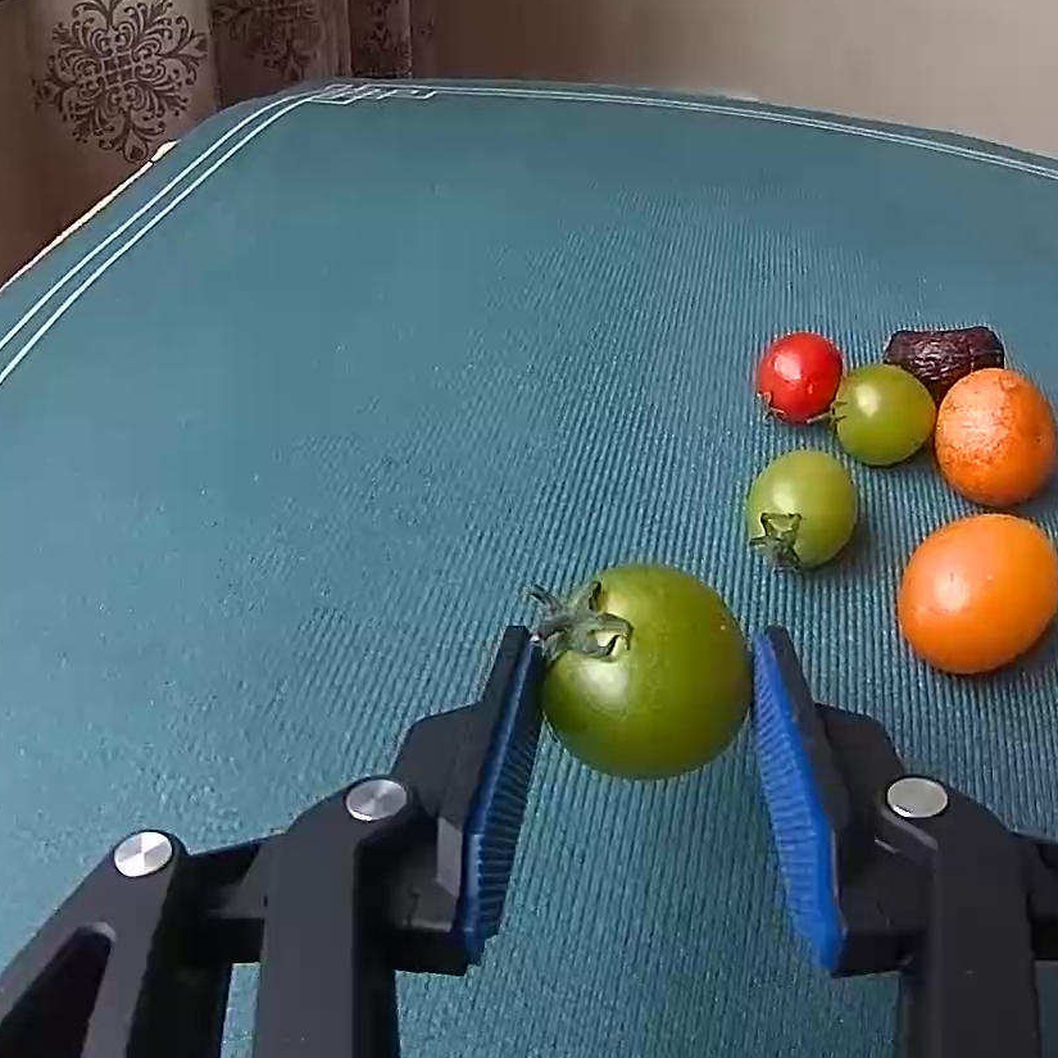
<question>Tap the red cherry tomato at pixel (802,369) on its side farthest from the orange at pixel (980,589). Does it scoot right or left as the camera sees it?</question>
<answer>Right.</answer>
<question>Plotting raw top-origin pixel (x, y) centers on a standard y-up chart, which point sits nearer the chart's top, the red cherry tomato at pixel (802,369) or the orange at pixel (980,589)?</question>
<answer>The orange.</answer>
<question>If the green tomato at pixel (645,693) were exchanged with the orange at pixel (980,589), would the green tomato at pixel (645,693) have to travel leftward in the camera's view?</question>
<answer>No.</answer>
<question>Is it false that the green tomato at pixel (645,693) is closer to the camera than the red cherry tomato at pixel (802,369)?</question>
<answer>No.</answer>
